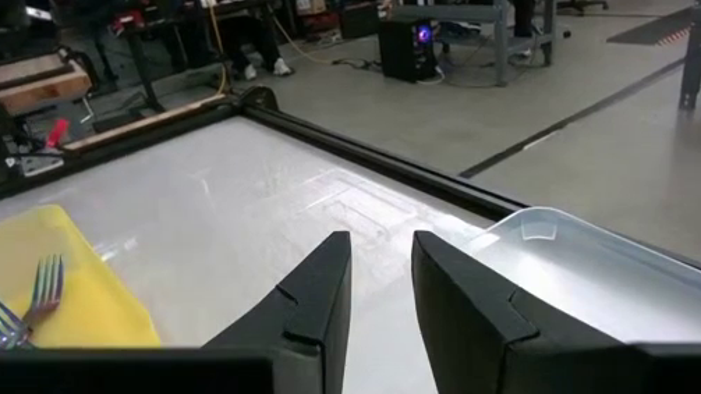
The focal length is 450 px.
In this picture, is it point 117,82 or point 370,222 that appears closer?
point 370,222

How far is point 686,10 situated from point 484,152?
3425mm

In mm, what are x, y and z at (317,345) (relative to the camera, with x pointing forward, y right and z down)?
(59, -4, 19)

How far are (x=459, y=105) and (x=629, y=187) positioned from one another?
4.530 feet

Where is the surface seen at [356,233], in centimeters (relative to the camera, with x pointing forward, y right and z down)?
(40.1, 0.5, 3.1)

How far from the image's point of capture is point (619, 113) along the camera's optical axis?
251.5 centimetres

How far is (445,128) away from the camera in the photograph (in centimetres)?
275.0

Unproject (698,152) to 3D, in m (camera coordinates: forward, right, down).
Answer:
(2.021, 1.574, -0.202)

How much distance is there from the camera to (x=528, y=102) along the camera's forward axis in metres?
2.897

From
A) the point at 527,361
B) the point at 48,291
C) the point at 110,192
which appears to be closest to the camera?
the point at 527,361

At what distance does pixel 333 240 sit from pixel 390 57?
3.761m

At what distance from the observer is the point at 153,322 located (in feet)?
1.116

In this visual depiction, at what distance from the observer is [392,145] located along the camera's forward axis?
2.688 meters

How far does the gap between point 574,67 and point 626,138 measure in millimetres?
1300

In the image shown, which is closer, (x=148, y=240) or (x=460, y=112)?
(x=148, y=240)

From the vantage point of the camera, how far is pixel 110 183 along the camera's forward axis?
0.611 meters

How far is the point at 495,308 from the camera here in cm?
7.1

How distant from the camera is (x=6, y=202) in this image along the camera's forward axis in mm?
604

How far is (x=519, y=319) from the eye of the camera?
68mm

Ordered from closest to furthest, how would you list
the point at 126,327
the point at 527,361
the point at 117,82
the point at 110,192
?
the point at 527,361
the point at 126,327
the point at 110,192
the point at 117,82

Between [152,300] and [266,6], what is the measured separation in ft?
13.807

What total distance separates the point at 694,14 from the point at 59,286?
2829mm
